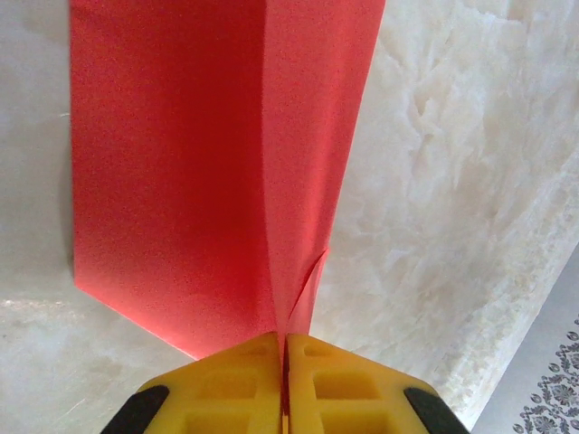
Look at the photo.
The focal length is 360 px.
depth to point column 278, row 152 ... 115 mm
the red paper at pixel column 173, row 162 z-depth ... 97 mm
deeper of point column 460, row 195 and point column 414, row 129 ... point column 460, row 195
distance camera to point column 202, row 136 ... 98 mm
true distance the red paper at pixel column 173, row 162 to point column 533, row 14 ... 217 mm
